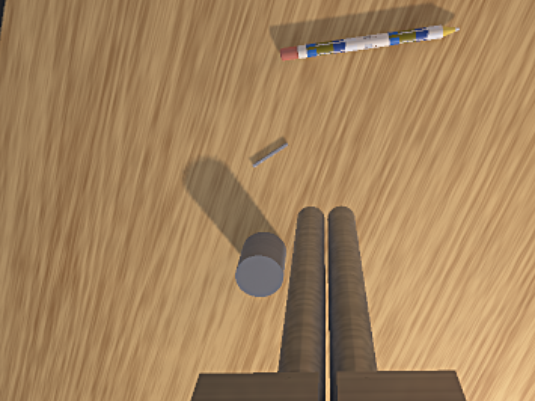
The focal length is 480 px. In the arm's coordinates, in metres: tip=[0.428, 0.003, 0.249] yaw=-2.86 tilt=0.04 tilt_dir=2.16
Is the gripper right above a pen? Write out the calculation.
Pen: at (365, 42)
Spot straight below the gripper: (320, 98)
Error right in the picture ≈ 0.030 m
Error up in the picture ≈ 0.039 m
Picture right, in the arm's axes = (cos(yaw), sin(yaw)) = (cos(-2.86), sin(-2.86)) = (-0.961, -0.278)
Picture up, in the arm's axes = (-sin(yaw), cos(yaw)) = (0.278, -0.961)
Move = error right × picture right + error up × picture up = 0.030 × (-0.961, -0.278) + 0.039 × (0.278, -0.961) = (-0.018, -0.046) m
New position = tip + move = (0.428, 0.003) + (-0.018, -0.046) = (0.410, -0.043) m
Distance to move = √((-0.018)² + (-0.046)²) = 0.049 m
Lined up (within 0.02 m)? 0.049 ≥ 0.02, so no
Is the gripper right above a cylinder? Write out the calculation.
Cylinder: at (261, 264)
Spot straight below the gripper: (320, 98)
Error right in the picture ≈ -0.044 m
Error up in the picture ≈ -0.112 m
Picture right, in the arm's axes = (cos(yaw), sin(yaw)) = (cos(-2.86), sin(-2.86)) = (-0.961, -0.278)
Picture up, in the arm's axes = (-sin(yaw), cos(yaw)) = (0.278, -0.961)
Move = error right × picture right + error up × picture up = -0.044 × (-0.961, -0.278) + (-0.112) × (0.278, -0.961) = (0.011, 0.120) m
New position = tip + move = (0.428, 0.003) + (0.011, 0.120) = (0.439, 0.123) m
Distance to move = √(0.011² + 0.120²) = 0.121 m
Lined up (within 0.02 m)? 0.121 ≥ 0.02, so no
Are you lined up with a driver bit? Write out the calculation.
Driver bit: at (270, 154)
Spot straight below the gripper: (320, 98)
Error right in the picture ≈ -0.038 m
Error up in the picture ≈ -0.040 m
Picture right, in the arm's axes = (cos(yaw), sin(yaw)) = (cos(-2.86), sin(-2.86)) = (-0.961, -0.278)
Picture up, in the arm's axes = (-sin(yaw), cos(yaw)) = (0.278, -0.961)
Move = error right × picture right + error up × picture up = -0.038 × (-0.961, -0.278) + (-0.040) × (0.278, -0.961) = (0.025, 0.049) m
New position = tip + move = (0.428, 0.003) + (0.025, 0.049) = (0.453, 0.052) m
Distance to move = √(0.025² + 0.049²) = 0.055 m
Lined up (within 0.02 m)? 0.055 ≥ 0.02, so no
